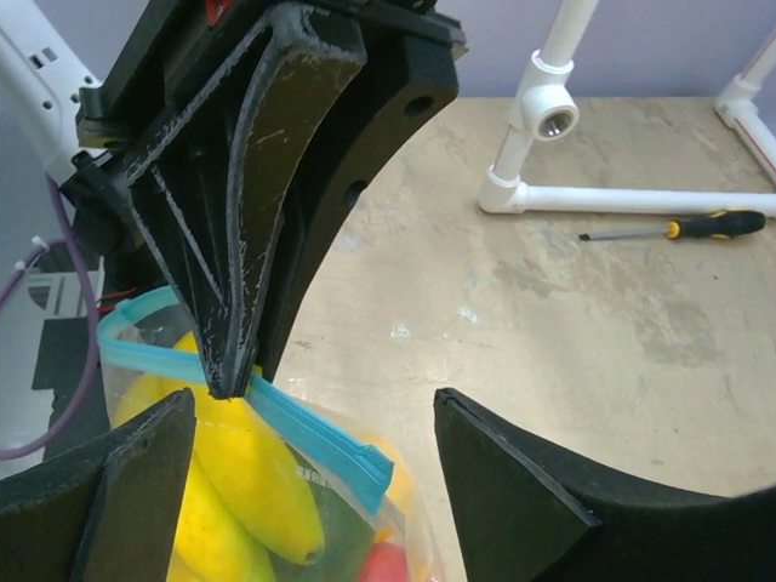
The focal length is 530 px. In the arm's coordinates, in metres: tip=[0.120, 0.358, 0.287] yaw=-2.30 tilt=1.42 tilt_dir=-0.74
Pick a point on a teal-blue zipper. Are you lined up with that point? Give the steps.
Teal-blue zipper: at (352, 460)
Where the gripper would land if lowered straight down: (311, 413)
Offset right in the image ≈ 0.011 m
Offset up in the image ≈ -0.017 m
Image right, in the arm's axes = (cos(yaw), sin(yaw)) = (cos(-2.30), sin(-2.30)) = (-0.666, -0.746)
Image up, in the arm's axes = (-sin(yaw), cos(yaw)) = (0.746, -0.666)
Move = offset right × image right + offset up × image up = 0.011 × (-0.666, -0.746) + (-0.017) × (0.746, -0.666) = (-0.020, 0.003) m
Target = tip + move = (0.120, 0.358) + (-0.020, 0.003) = (0.100, 0.361) m
Length of the move = √((-0.020)² + 0.003²) = 0.02022 m
Lined up (within 0.02 m)? 0.02022 ≥ 0.02, so no
